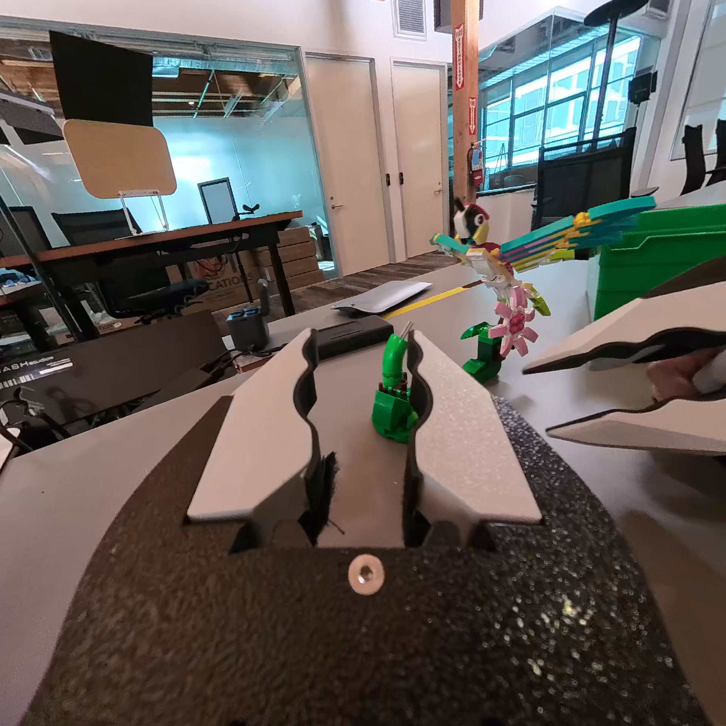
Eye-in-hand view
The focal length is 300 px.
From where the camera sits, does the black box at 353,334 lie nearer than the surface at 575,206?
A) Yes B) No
A
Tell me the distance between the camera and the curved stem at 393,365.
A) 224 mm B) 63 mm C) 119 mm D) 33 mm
A
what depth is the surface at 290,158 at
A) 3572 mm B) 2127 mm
A
